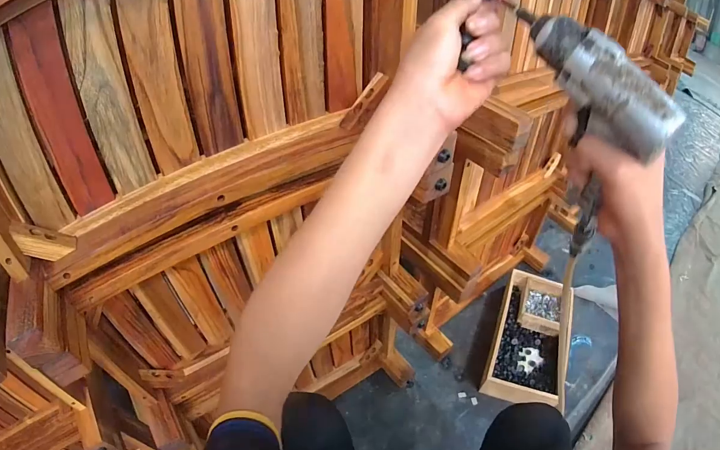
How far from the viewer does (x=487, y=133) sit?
1.548 ft

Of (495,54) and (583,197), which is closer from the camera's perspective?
(495,54)

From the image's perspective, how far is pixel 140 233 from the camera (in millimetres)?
310

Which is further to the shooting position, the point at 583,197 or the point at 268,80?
the point at 268,80

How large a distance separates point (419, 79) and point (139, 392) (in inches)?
21.07

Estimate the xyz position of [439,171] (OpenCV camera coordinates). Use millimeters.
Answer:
(92, -62, 422)

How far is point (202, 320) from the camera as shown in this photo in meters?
0.493

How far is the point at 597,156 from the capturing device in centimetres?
21.7

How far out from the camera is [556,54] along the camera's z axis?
0.693 feet

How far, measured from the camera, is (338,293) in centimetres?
28.2

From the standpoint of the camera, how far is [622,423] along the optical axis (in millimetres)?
261

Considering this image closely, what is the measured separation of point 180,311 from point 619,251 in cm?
51.7

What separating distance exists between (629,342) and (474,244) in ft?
1.703

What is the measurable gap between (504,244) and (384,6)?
0.830 metres

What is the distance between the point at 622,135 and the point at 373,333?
0.704 meters

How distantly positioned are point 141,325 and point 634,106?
1.898ft

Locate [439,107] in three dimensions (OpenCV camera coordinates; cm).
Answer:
(5.3, -8.1, 24.2)

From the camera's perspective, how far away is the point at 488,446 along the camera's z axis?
1.288 feet

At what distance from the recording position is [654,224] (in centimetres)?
20.8

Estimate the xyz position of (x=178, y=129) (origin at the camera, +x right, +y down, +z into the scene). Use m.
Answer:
(-0.181, -0.095, 0.328)

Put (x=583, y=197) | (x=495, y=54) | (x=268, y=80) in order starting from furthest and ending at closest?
(x=268, y=80)
(x=583, y=197)
(x=495, y=54)

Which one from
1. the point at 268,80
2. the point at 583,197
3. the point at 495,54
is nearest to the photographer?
the point at 495,54
